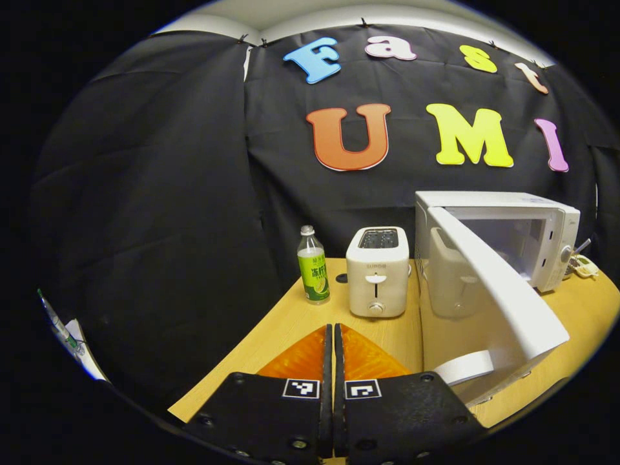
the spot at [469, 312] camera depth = 10.8 centimetres
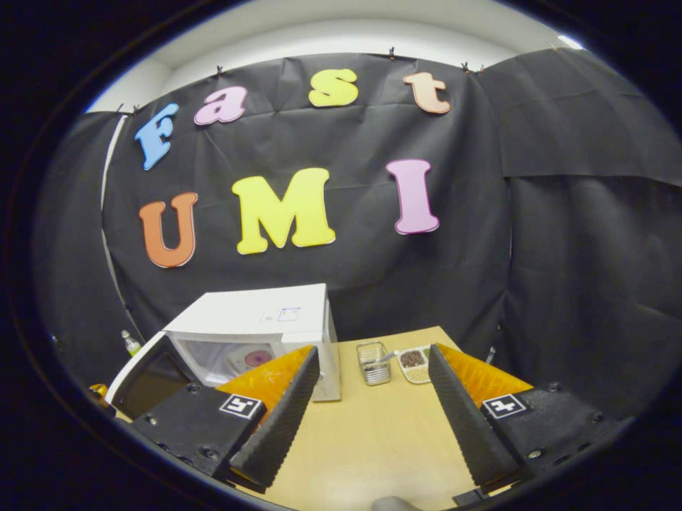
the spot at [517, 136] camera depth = 56.5 centimetres
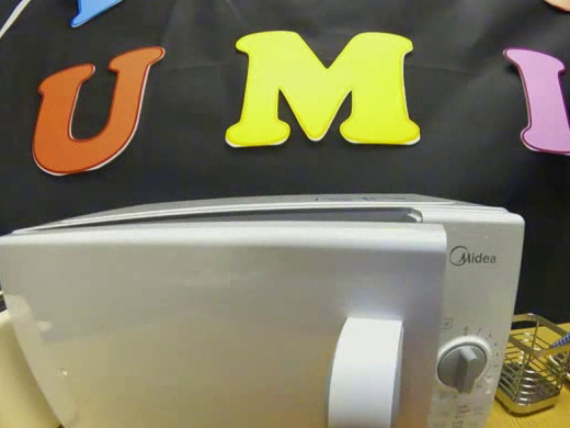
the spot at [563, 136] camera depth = 54.6 centimetres
